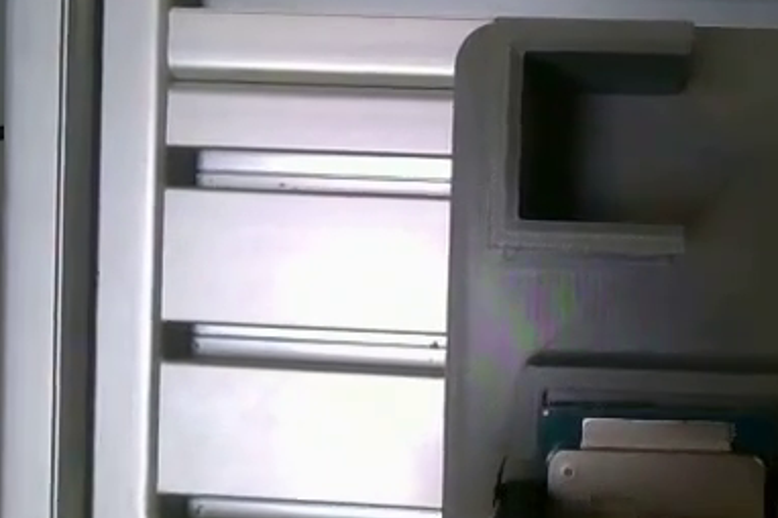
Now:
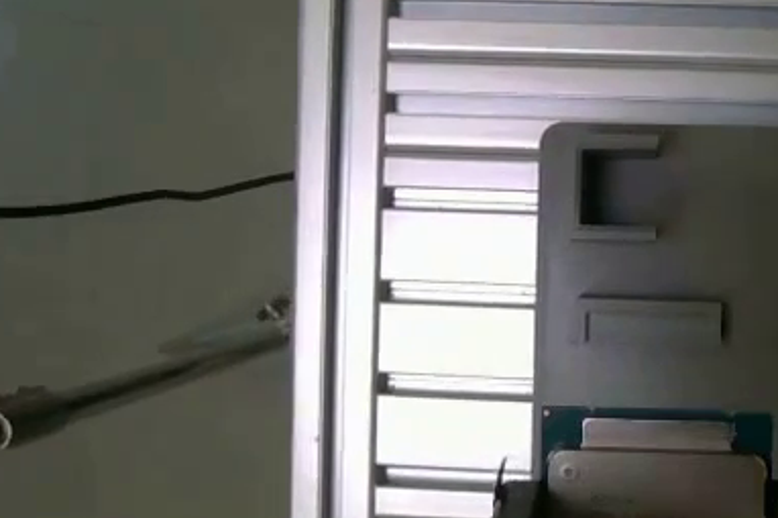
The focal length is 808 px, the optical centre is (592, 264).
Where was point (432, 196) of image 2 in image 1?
[265, 166]
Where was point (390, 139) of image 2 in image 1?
[179, 59]
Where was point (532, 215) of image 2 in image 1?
[443, 200]
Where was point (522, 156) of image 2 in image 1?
[427, 90]
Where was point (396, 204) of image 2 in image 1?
[200, 181]
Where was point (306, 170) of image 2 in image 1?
[23, 118]
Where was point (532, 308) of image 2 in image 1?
[447, 374]
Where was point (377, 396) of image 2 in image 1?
out of view
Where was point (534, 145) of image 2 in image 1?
[448, 70]
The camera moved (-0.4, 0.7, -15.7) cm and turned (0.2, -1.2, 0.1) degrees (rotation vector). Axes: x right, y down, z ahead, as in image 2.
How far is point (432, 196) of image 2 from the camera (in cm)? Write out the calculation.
Match in image 1: (265, 166)
Lens distortion: small
With the camera's turn undone = (265, 166) rotated by (-0.2, 1.2, -0.1) degrees = (284, 170)
Disparity in x = 284 - 432 = -148 px
Pixels from centre = 284 - 592 = -308 px
Depth = (focal length × move right - pixels from centre × move ahead) / disparity = (808 × (-0.4) - (-308) × (-15.7)) / (-148) = (-323.2 - 4835.6) / (-148) = -5158.8 / (-148) = 34.9 cm
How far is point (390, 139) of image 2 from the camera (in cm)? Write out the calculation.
Match in image 1: (179, 59)
Lens distortion: small
With the camera's turn undone = (179, 59) rotated by (-0.2, 1.2, -0.1) degrees = (200, 65)
Disparity in x = 200 - 390 = -190 px
Pixels from centre = 200 - 592 = -392 px
Depth = (focal length × move right - pixels from centre × move ahead) / disparity = (808 × (-0.4) - (-392) × (-15.7)) / (-190) = (-323.2 - 6154.4) / (-190) = -6477.6 / (-190) = 34.1 cm
